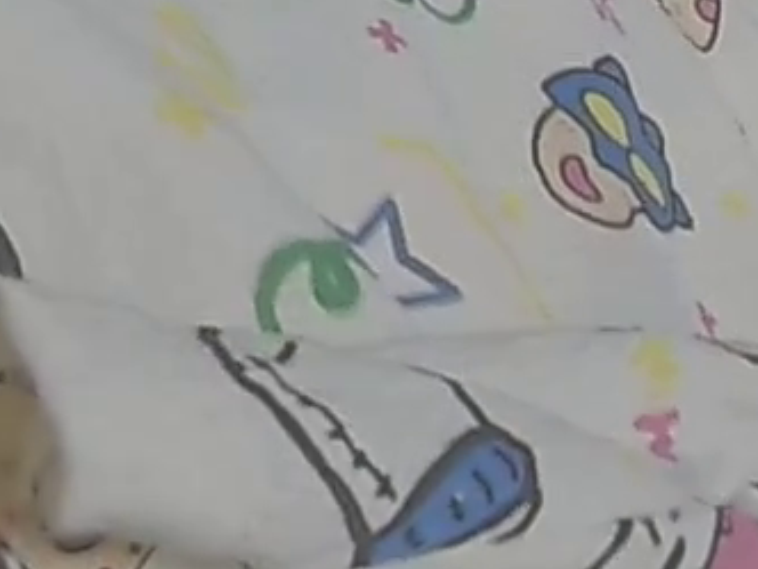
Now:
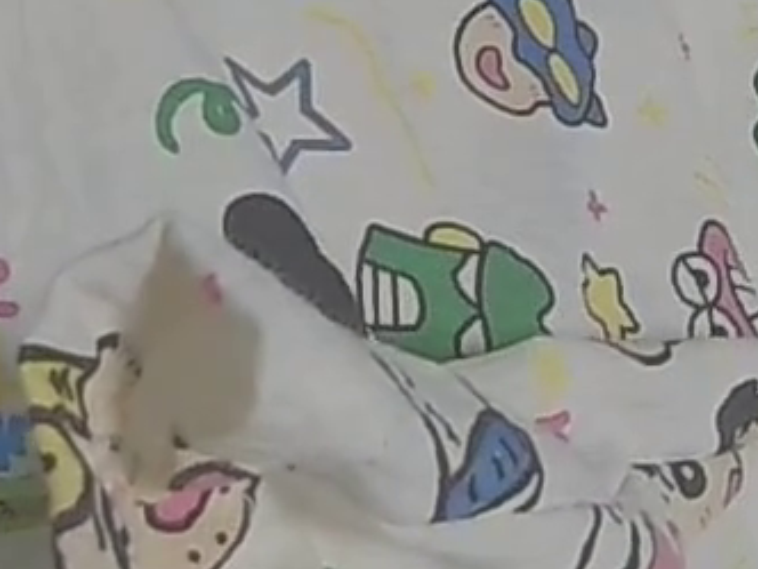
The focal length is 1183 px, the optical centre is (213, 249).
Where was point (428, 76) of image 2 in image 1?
[516, 197]
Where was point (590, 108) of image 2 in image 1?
[676, 208]
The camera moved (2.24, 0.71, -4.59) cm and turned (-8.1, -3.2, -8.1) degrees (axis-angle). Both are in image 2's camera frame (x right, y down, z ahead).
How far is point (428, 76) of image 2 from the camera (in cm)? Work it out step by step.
In image 1: (516, 197)
Lens distortion: small
Corrected for the turn = (516, 197) rotated by (8.1, 3.2, 8.1) degrees = (609, 75)
Parallax in x = 609 − 428 = 181 px
Pixels from centre = 609 − 213 = 396 px
Depth = (focal length × move right − pixels from centre × move ahead) / parallax = (1183 × 2.24 − 396 × (-4.59)) / 181 = (2649.92 − (-1817.64)) / 181 = 4467.56 / 181 = 24.7 cm
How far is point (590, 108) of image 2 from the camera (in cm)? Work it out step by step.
In image 1: (676, 208)
Lens distortion: too large to triangulate
Estimated depth ≈ 28.1 cm
